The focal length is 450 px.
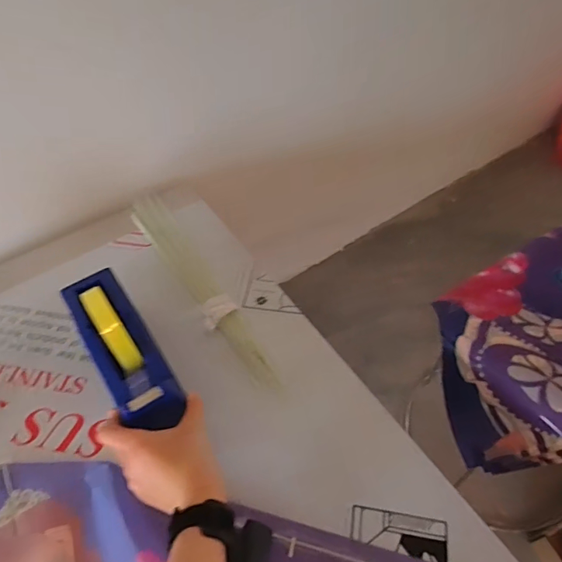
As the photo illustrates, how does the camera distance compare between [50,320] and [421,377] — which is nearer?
[50,320]

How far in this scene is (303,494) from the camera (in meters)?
0.521

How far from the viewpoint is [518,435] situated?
0.584m

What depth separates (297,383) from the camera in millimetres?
564

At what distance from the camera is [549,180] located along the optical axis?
1.475 meters

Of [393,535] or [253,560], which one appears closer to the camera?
[253,560]

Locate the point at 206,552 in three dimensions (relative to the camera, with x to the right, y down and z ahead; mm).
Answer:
(-56, 206, 340)

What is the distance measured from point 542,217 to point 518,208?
0.265 feet

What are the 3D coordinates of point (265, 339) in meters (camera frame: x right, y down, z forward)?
(-0.020, 0.078, 0.597)

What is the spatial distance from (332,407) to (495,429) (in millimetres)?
244

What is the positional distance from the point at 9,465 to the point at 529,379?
626mm

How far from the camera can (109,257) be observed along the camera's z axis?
68.2 centimetres

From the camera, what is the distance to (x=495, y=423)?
606 mm

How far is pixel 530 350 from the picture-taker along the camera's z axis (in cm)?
59.7

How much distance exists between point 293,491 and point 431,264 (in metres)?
1.033

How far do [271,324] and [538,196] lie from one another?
49.84 inches

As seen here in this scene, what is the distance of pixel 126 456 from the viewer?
41.7cm

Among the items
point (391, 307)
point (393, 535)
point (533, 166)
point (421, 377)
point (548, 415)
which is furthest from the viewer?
point (533, 166)

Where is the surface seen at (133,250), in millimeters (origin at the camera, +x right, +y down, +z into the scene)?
(-227, -47, 688)

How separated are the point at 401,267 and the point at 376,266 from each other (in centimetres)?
8.5

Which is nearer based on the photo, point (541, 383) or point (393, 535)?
point (393, 535)

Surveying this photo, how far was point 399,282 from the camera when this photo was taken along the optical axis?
52.39 inches

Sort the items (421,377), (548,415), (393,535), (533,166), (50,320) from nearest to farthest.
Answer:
(393,535) < (548,415) < (50,320) < (421,377) < (533,166)
